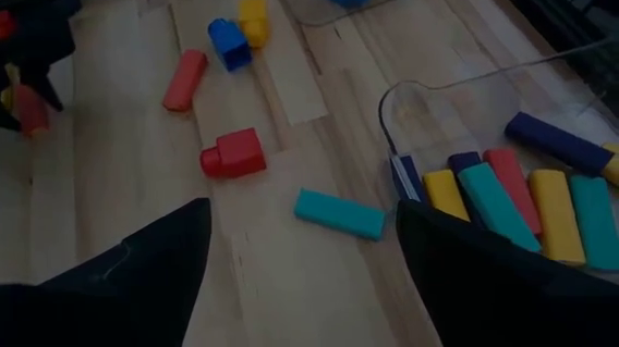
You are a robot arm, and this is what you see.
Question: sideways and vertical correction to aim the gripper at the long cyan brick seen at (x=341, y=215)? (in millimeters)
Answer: right 48 mm; down 102 mm

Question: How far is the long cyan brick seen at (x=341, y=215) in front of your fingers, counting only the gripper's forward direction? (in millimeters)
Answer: 171 mm

